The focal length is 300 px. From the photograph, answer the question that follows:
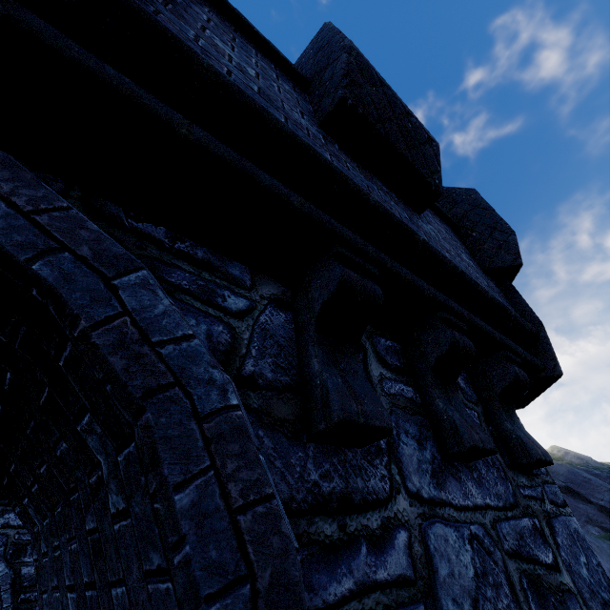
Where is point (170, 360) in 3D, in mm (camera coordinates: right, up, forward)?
(-409, -169, 924)

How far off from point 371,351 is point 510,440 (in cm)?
145

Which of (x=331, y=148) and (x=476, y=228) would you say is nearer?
(x=331, y=148)

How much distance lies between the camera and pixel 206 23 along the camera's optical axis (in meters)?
1.90

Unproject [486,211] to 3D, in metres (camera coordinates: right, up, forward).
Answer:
(2.67, 1.38, 4.49)

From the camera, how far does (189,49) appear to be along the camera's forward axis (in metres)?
1.24

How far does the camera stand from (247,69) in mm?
1911

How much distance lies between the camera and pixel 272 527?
0.84 meters

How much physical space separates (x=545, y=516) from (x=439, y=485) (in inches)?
51.3

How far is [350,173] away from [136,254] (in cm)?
151

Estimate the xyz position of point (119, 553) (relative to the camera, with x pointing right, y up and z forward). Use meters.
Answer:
(-0.56, -0.75, 0.93)

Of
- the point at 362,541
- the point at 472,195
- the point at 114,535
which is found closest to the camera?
the point at 114,535

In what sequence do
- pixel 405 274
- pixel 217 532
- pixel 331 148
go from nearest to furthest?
1. pixel 217 532
2. pixel 405 274
3. pixel 331 148

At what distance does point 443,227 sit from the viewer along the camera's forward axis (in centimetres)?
377

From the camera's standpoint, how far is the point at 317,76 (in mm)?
2729

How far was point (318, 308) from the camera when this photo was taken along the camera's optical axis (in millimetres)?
1438

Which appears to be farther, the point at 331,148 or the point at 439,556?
the point at 331,148

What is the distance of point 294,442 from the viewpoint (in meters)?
1.15

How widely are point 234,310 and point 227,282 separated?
0.15 meters

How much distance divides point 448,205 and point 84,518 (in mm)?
5203

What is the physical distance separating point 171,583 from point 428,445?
4.70 ft

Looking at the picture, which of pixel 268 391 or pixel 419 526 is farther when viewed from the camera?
pixel 419 526

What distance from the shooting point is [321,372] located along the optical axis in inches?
50.3
